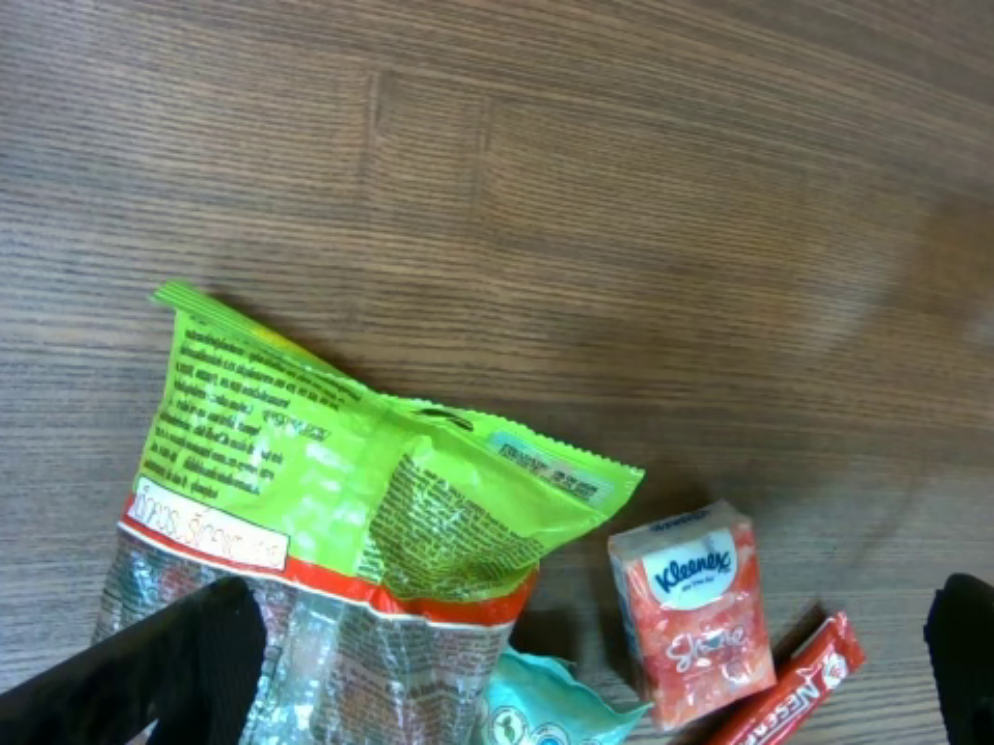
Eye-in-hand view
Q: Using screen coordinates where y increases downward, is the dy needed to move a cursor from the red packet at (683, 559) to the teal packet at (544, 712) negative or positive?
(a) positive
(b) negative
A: (a) positive
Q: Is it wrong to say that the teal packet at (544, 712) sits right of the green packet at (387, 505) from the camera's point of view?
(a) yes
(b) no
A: (b) no
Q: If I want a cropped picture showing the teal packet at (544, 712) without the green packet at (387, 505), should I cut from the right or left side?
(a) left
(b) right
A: (a) left
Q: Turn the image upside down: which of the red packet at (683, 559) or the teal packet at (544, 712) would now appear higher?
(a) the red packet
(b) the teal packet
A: (b) the teal packet
